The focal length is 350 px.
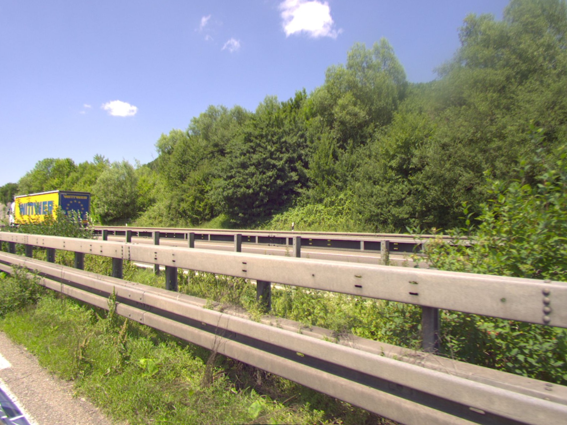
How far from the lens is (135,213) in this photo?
1934 inches

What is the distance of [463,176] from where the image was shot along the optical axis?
21.4 m

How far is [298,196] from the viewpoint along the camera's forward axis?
31292 mm

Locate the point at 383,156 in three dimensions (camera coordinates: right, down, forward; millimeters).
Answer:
(7166, -3967, 25822)

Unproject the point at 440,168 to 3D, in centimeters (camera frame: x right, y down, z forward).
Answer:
(949, -257, 2182)

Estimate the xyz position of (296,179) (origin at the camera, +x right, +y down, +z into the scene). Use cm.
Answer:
(107, -281, 3086)

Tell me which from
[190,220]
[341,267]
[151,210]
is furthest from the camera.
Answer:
[151,210]

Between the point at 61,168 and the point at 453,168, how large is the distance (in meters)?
77.3

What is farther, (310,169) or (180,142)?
(180,142)

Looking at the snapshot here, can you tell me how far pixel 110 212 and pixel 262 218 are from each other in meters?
25.8

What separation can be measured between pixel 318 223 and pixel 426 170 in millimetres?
9590

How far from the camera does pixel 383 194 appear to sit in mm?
24049

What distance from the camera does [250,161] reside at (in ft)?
106

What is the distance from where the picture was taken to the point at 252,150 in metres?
32.5

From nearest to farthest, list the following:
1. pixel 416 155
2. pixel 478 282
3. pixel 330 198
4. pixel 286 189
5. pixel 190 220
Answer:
pixel 478 282 < pixel 416 155 < pixel 330 198 < pixel 286 189 < pixel 190 220

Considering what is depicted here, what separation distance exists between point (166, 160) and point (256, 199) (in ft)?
89.5

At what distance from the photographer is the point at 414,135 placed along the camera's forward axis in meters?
24.5

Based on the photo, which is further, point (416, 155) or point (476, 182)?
point (416, 155)

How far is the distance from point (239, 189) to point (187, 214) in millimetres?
9668

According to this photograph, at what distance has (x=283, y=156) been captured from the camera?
1217 inches

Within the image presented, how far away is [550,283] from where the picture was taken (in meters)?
8.52

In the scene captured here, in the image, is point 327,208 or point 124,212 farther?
point 124,212

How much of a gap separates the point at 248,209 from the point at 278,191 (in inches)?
134
